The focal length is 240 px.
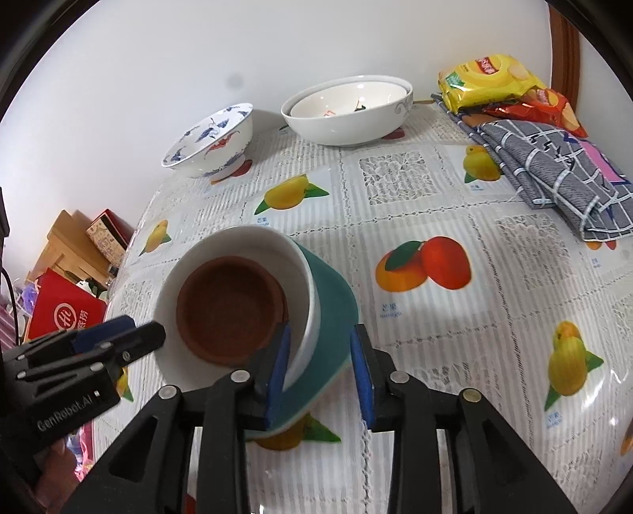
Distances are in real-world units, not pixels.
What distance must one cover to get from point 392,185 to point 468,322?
165 mm

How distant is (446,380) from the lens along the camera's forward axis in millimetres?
142

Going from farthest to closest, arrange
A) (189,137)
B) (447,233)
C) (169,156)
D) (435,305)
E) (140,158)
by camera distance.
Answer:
(140,158) → (189,137) → (169,156) → (447,233) → (435,305)

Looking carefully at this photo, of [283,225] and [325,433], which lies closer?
[325,433]

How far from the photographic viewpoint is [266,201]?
10.83 inches

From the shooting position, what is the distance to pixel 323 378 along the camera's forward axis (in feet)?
0.431

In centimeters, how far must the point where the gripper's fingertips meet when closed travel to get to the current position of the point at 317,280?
3.9

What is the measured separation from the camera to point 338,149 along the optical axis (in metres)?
0.314

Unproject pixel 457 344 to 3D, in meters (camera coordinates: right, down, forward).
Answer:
(0.099, 0.054, 0.152)

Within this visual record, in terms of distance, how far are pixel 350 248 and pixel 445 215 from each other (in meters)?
0.100

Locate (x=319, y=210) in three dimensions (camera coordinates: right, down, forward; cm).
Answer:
(-0.3, -6.4, 25.7)

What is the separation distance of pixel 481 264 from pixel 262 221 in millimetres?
229

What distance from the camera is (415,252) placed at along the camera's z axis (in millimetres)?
200

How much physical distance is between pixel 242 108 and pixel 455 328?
451 millimetres

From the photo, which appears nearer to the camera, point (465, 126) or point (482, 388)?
point (482, 388)

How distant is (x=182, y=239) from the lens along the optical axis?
0.306 metres

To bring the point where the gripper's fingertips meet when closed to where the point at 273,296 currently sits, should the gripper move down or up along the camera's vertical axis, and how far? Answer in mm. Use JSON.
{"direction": "up", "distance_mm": 20}

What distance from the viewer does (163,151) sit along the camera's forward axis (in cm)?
42.2

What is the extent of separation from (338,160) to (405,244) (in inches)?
5.91

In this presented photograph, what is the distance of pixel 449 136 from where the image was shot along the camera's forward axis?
0.277m

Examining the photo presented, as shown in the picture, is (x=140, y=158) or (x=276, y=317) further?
(x=140, y=158)

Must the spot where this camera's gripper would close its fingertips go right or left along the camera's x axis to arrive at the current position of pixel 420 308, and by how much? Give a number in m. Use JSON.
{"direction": "right", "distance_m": 0.075}

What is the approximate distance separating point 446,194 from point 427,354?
0.164 m

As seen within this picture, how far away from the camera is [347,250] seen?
8.66 inches

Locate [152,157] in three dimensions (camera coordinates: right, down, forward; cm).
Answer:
(-40.0, -26.6, 42.9)

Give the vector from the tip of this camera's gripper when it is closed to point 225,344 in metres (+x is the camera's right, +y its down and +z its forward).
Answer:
(-0.061, 0.010, 0.010)

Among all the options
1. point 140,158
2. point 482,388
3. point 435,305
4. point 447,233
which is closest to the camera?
point 482,388
